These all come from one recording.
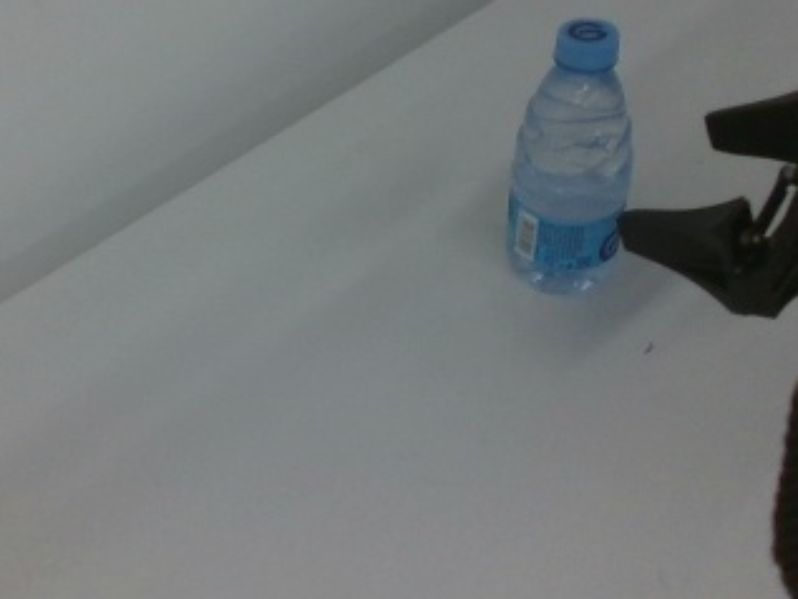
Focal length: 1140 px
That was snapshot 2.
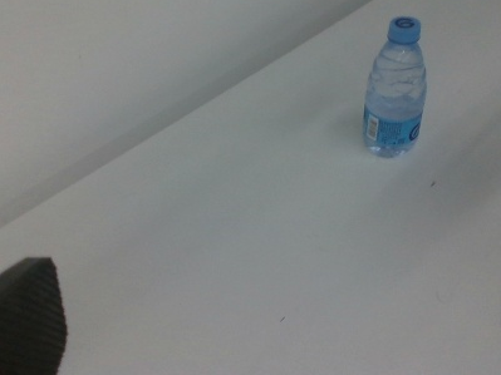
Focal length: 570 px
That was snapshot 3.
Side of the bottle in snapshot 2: right.
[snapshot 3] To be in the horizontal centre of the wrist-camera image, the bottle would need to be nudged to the left.
